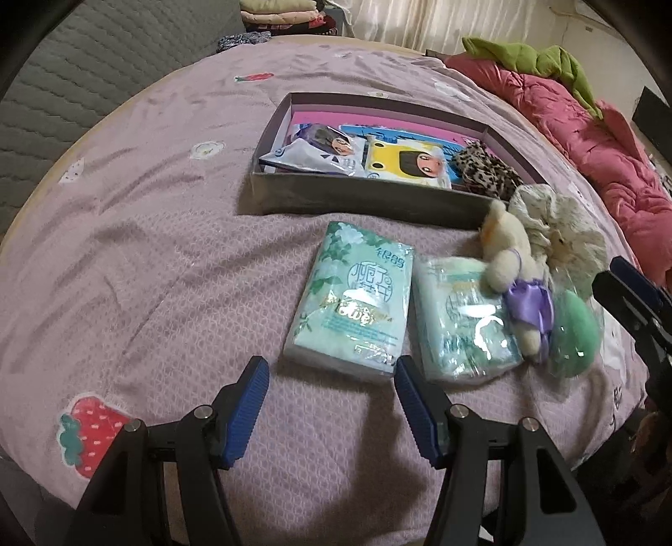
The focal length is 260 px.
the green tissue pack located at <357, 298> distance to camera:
12.3 cm
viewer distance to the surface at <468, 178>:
18.3 cm
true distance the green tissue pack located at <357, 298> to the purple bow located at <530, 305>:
10.4 cm
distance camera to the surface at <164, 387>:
10.7 cm
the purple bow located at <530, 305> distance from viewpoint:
11.9 cm
